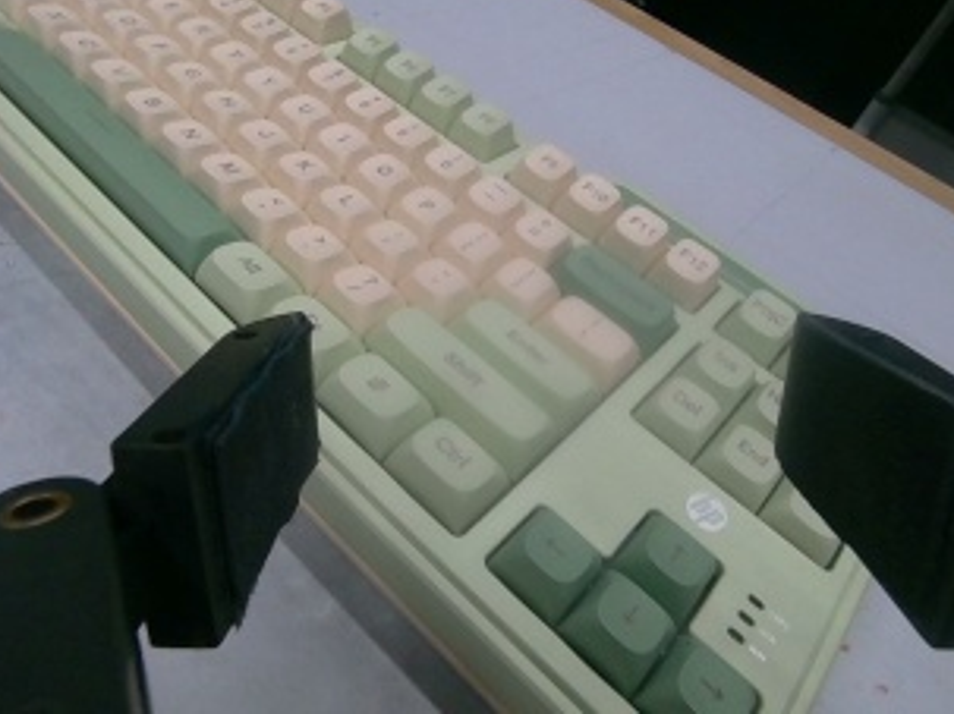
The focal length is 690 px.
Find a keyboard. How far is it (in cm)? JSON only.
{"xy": [266, 168], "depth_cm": 20.2}
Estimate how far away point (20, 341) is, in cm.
17.0
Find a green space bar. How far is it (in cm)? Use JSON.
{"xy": [171, 212], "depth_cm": 17.6}
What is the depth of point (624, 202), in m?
0.24
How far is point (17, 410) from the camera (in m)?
0.16
